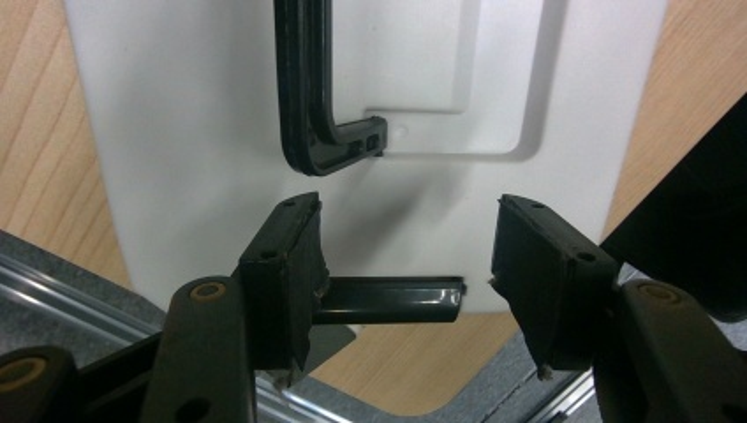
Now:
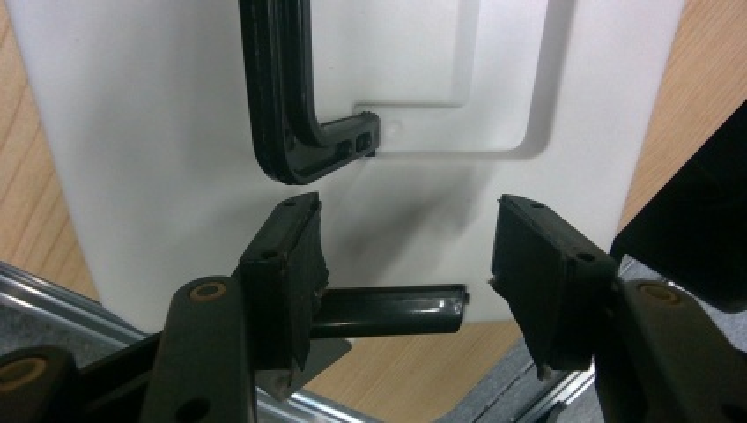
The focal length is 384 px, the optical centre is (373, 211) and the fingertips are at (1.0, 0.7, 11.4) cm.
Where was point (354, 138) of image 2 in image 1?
[365, 139]
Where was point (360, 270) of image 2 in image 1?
[364, 260]
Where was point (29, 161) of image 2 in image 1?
[69, 155]
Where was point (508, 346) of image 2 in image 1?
[506, 338]
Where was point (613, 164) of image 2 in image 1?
[600, 168]
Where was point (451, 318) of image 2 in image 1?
[450, 308]
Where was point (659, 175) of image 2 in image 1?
[647, 180]
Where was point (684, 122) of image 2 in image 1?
[669, 132]
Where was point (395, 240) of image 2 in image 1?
[398, 233]
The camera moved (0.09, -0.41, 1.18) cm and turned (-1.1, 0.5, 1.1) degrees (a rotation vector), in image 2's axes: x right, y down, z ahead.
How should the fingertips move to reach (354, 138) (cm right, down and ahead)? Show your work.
Match in image 1: (365, 139)
Lens distortion: small
Corrected for the turn = (365, 139) rotated by (1.1, -0.5, -1.1) degrees = (360, 132)
Disparity in x = 360 - 354 = 6 px, too small to triangulate
Estimated depth ≈ 9.3 cm
Right of the camera = (x - centre x) × depth / focal length = (354 - 373) × 9.3 / 384 = -0.5 cm
Down from the camera = (y - centre y) × depth / focal length = (138 - 211) × 9.3 / 384 = -1.8 cm
Offset = (right, down, depth) - fingertips = (-0.5, -1.8, 9.3) - (1.0, 0.7, 11.4) = (-1.5, -2.5, -2.1) cm
Between the fingers? no
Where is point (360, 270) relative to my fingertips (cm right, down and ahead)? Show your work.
Match in image 1: (364, 260)
Lens distortion: small
Corrected for the turn = (364, 260) rotated by (1.1, -0.5, -1.1) degrees = (362, 253)
Disparity in y = 253 - 270 = -17 px
Pixels from centre = 253 - 211 = 42 px
Depth = (focal length × move down - pixels from centre × move ahead) / disparity = (384 × (-0.41) - 42 × 1.18) / (-17) = (-157.44 - 49.56) / (-17) = -207 / (-17) = 12.2 cm
Right of the camera = (x - centre x) × depth / focal length = (360 - 373) × 12.2 / 384 = -0.4 cm
Down from the camera = (y - centre y) × depth / focal length = (270 - 211) × 12.2 / 384 = 1.9 cm
Offset = (right, down, depth) - fingertips = (-0.4, 1.9, 12.2) - (1.0, 0.7, 11.4) = (-1.4, 1.2, 0.8) cm
Between the fingers? maybe
